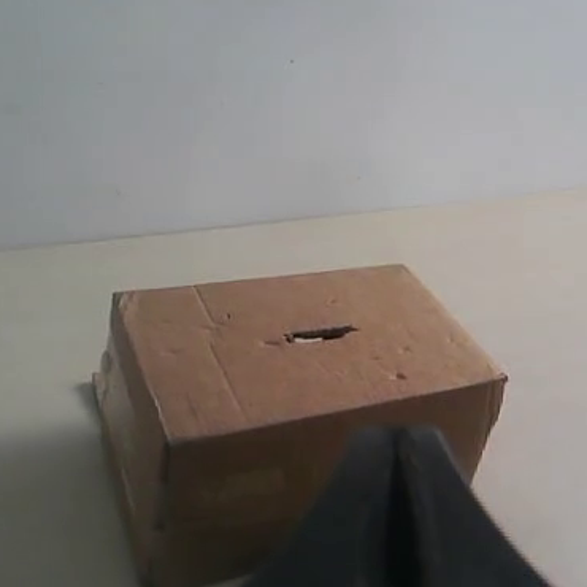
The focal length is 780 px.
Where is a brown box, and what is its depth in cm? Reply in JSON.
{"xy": [235, 386], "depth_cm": 39.3}
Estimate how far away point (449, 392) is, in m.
0.424
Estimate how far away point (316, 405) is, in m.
0.392
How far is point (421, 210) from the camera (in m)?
0.871
